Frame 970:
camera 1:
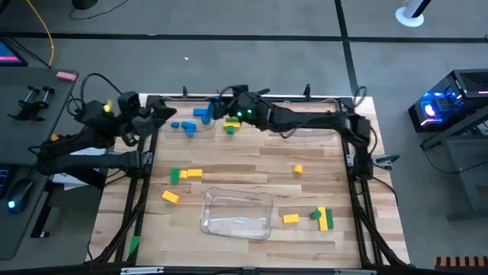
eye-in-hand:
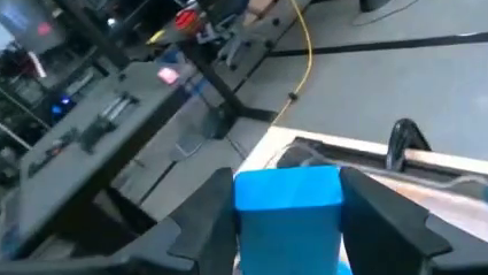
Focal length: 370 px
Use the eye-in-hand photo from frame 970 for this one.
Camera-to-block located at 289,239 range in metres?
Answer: 0.10 m
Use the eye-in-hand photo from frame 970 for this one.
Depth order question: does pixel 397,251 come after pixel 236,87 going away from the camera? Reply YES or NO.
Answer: NO
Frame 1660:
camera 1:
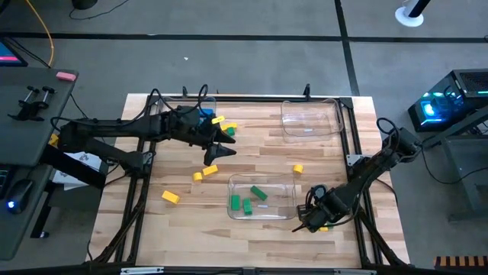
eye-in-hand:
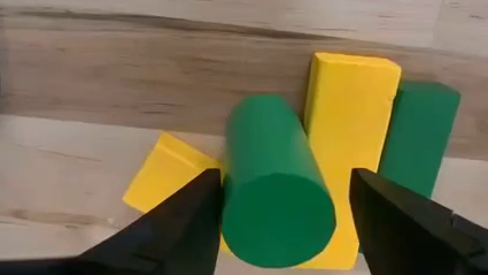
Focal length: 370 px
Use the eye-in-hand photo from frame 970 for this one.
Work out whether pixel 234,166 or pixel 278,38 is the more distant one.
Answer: pixel 278,38
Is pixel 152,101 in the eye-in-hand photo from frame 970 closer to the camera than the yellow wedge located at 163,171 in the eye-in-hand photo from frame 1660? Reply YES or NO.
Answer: NO
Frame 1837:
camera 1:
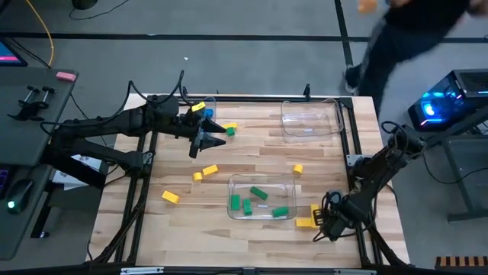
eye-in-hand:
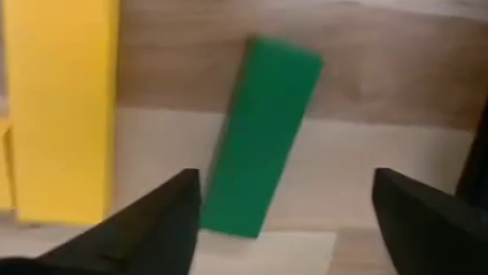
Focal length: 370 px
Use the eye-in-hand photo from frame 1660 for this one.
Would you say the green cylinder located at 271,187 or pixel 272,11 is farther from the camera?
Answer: pixel 272,11
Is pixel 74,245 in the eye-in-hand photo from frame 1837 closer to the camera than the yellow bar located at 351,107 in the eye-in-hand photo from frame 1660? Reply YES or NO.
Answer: YES
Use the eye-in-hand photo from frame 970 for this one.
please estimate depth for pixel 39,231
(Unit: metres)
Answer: 0.73 m
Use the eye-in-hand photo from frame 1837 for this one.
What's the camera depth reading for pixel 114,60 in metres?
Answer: 0.12 m
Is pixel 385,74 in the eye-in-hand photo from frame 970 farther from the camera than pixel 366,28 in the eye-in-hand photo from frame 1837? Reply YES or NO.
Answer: YES
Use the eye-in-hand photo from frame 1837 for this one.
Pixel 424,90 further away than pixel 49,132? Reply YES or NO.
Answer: YES
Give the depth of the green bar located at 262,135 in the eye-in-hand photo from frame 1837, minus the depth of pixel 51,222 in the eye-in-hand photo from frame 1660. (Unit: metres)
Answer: -0.03 m
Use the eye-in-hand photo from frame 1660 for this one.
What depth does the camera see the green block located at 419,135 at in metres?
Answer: 0.13 m
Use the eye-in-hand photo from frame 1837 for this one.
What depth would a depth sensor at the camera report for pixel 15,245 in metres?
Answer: 0.15 m
